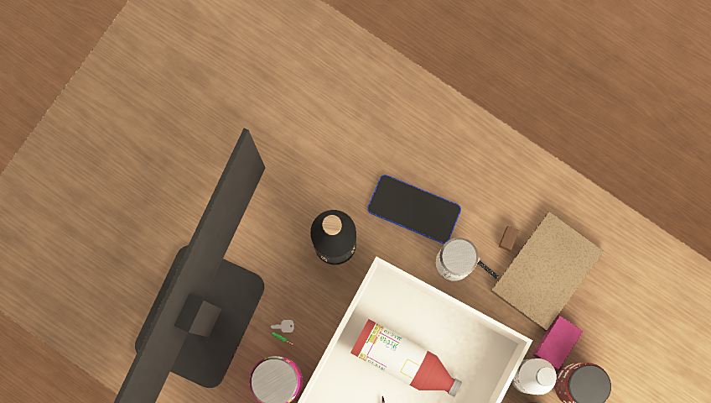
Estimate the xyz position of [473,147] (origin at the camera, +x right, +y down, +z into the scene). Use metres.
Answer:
(0.215, -0.098, 2.301)

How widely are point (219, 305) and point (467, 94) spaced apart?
3.120 ft

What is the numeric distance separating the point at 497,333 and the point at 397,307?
185 millimetres

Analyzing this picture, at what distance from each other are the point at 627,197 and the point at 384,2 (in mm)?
723

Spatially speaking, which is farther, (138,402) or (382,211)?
(382,211)

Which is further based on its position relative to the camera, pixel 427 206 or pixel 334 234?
pixel 427 206

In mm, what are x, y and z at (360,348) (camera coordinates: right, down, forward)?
(9, 253, 2187)

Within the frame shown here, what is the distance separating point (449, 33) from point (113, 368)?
118.3cm

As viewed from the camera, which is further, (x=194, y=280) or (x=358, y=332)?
(x=358, y=332)

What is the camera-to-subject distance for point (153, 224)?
2283 mm

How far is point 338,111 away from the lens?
2.310 meters

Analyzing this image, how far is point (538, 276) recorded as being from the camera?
7.358 ft

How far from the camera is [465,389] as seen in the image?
224.0 cm

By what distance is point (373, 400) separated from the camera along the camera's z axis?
7.340 ft

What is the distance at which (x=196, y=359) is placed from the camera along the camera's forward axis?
2240 mm

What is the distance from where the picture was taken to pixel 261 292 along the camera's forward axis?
7.402ft

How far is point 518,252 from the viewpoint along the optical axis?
2.272 metres
